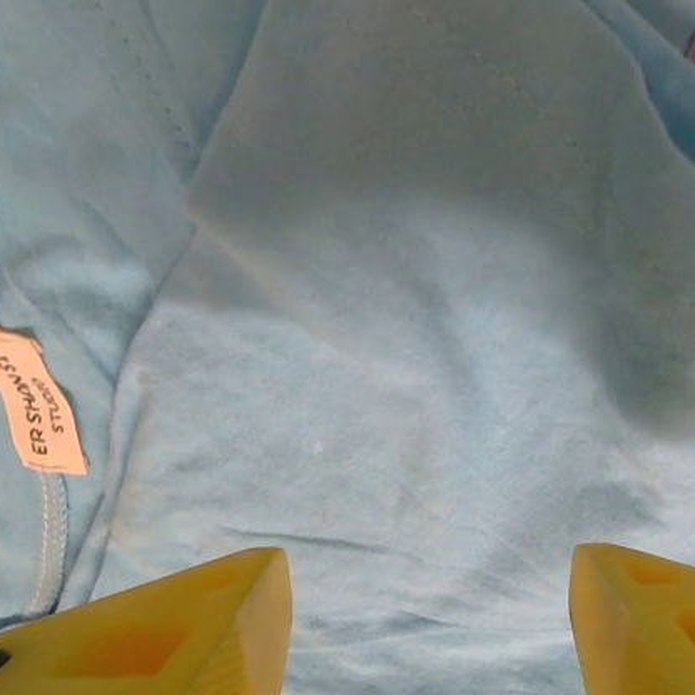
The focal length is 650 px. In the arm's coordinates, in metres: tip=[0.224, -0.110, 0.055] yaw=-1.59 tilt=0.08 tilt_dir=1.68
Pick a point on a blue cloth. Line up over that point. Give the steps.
Blue cloth: at (413, 283)
Where the gripper would land: (448, 403)
Offset right in the picture: about -0.007 m
Offset up in the picture: about 0.027 m
Picture right, in the arm's axes = (cos(yaw), sin(yaw)) = (cos(-1.59), sin(-1.59)) = (-0.019, -1.000)
Picture up, in the arm's axes = (-sin(yaw), cos(yaw)) = (1.000, -0.019)
Move = offset right * picture right + offset up * picture up = -0.007 * (-0.019, -1.000) + 0.027 * (1.000, -0.019) = (0.027, 0.006) m
New position = tip + move = (0.224, -0.110) + (0.027, 0.006) = (0.251, -0.104) m
Distance to move = sqrt(0.027^2 + 0.006^2) = 0.028 m
Lined up to begin with (within 0.02 m)? 0.028 >= 0.02, so no
